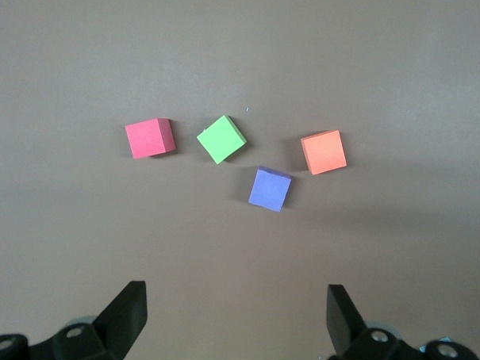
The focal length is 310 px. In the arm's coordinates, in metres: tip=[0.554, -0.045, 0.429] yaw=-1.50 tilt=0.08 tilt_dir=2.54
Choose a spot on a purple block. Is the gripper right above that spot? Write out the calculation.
Purple block: at (270, 188)
Spot straight below the gripper: (261, 186)
Error right in the picture ≈ 0.017 m
Error up in the picture ≈ -0.003 m
Picture right, in the arm's axes = (cos(yaw), sin(yaw)) = (cos(-1.50), sin(-1.50)) = (0.071, -0.997)
Picture up, in the arm's axes = (-sin(yaw), cos(yaw)) = (0.997, 0.071)
Move = error right · picture right + error up · picture up = 0.017 · (0.071, -0.997) + (-0.003) · (0.997, 0.071) = (-0.002, -0.017) m
New position = tip + move = (0.554, -0.045) + (-0.002, -0.017) = (0.552, -0.062) m
Distance to move = √((-0.002)² + (-0.017)²) = 0.017 m
Lined up (within 0.02 m)? 0.017 < 0.02, so yes
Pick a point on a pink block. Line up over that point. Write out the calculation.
Pink block: at (151, 136)
Spot straight below the gripper: (261, 186)
Error right in the picture ≈ -0.186 m
Error up in the picture ≈ 0.090 m
Picture right, in the arm's axes = (cos(yaw), sin(yaw)) = (cos(-1.50), sin(-1.50)) = (0.071, -0.997)
Picture up, in the arm's axes = (-sin(yaw), cos(yaw)) = (0.997, 0.071)
Move = error right · picture right + error up · picture up = -0.186 · (0.071, -0.997) + 0.090 · (0.997, 0.071) = (0.077, 0.192) m
New position = tip + move = (0.554, -0.045) + (0.077, 0.192) = (0.631, 0.147) m
Distance to move = √(0.077² + 0.192²) = 0.207 m
Lined up to begin with (within 0.02 m)? 0.207 ≥ 0.02, so no
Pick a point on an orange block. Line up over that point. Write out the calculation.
Orange block: at (323, 150)
Spot straight below the gripper: (261, 186)
Error right in the picture ≈ 0.105 m
Error up in the picture ≈ 0.061 m
Picture right, in the arm's axes = (cos(yaw), sin(yaw)) = (cos(-1.50), sin(-1.50)) = (0.071, -0.997)
Picture up, in the arm's axes = (-sin(yaw), cos(yaw)) = (0.997, 0.071)
Move = error right · picture right + error up · picture up = 0.105 · (0.071, -0.997) + 0.061 · (0.997, 0.071) = (0.068, -0.100) m
New position = tip + move = (0.554, -0.045) + (0.068, -0.100) = (0.622, -0.145) m
Distance to move = √(0.068² + (-0.100)²) = 0.121 m
Lined up to begin with (within 0.02 m)? 0.121 ≥ 0.02, so no
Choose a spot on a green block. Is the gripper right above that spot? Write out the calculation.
Green block: at (220, 139)
Spot straight below the gripper: (261, 186)
Error right in the picture ≈ -0.066 m
Error up in the picture ≈ 0.082 m
Picture right, in the arm's axes = (cos(yaw), sin(yaw)) = (cos(-1.50), sin(-1.50)) = (0.071, -0.997)
Picture up, in the arm's axes = (-sin(yaw), cos(yaw)) = (0.997, 0.071)
Move = error right · picture right + error up · picture up = -0.066 · (0.071, -0.997) + 0.082 · (0.997, 0.071) = (0.077, 0.072) m
New position = tip + move = (0.554, -0.045) + (0.077, 0.072) = (0.631, 0.027) m
Distance to move = √(0.077² + 0.072²) = 0.105 m
Lined up (within 0.02 m)? 0.105 ≥ 0.02, so no
